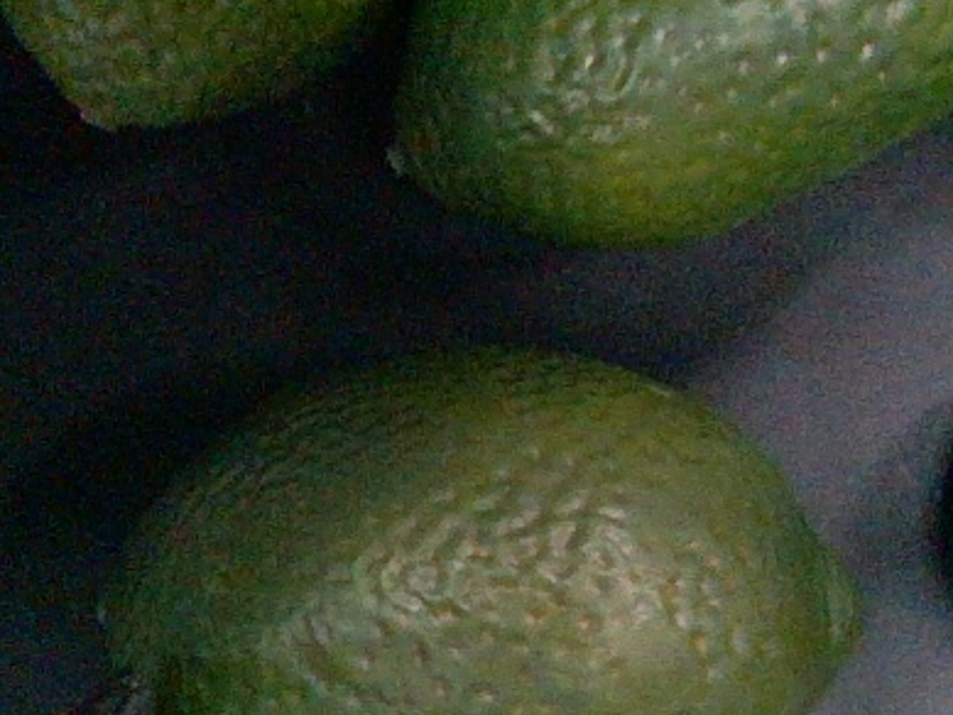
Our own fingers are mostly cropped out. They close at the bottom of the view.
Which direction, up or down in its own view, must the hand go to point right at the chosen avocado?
Aiming the end effector at the chosen avocado requires, in the camera image, a move up.

